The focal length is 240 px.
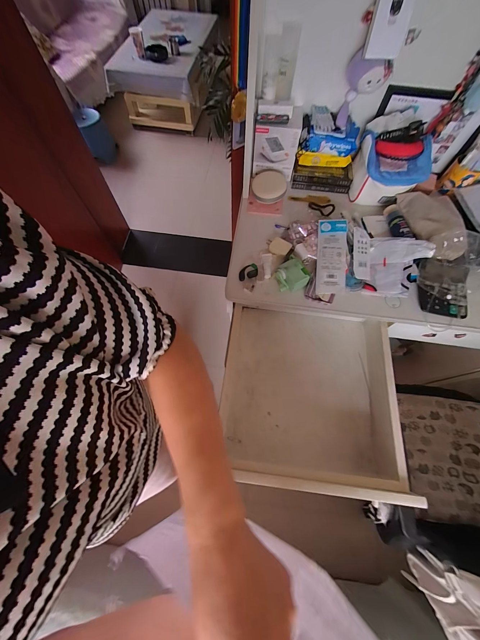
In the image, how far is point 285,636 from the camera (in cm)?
17.9

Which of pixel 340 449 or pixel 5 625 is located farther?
pixel 340 449

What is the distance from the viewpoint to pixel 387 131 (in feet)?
2.23

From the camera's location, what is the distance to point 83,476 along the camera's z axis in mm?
189

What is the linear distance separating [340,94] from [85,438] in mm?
977

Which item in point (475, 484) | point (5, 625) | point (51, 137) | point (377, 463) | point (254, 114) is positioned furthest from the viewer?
point (51, 137)

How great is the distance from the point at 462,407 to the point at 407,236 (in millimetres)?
670

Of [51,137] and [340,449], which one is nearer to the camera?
[340,449]

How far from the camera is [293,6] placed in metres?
0.51

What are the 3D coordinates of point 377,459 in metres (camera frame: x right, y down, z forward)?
(0.340, 0.346, 0.605)

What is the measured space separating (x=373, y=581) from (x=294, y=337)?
1007 mm

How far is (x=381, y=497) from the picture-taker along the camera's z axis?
1.602 ft

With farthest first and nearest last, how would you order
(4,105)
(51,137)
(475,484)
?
(51,137) → (4,105) → (475,484)

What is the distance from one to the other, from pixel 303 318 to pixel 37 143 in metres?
1.46

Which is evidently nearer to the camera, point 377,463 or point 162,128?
point 377,463

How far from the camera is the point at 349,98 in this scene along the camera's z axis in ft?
2.19

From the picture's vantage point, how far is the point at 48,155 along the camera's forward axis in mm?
1185

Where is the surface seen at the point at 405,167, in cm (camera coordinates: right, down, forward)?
(45.8, -42.3, 67.6)

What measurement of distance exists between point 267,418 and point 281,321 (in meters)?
0.28

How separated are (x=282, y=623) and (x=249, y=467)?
0.35 metres

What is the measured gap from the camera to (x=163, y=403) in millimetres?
246

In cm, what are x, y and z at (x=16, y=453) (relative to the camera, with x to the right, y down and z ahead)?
(-14.9, 8.9, 16.3)

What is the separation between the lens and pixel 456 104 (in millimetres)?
640
